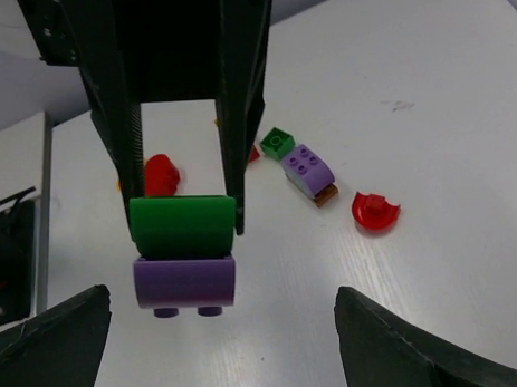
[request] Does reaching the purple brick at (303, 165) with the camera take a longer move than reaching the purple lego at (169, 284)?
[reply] Yes.
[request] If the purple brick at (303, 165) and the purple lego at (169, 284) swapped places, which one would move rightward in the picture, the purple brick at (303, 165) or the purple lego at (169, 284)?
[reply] The purple lego.
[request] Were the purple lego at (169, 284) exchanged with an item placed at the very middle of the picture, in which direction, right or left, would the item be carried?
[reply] Left.
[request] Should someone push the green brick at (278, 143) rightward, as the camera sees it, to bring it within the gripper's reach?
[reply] No.
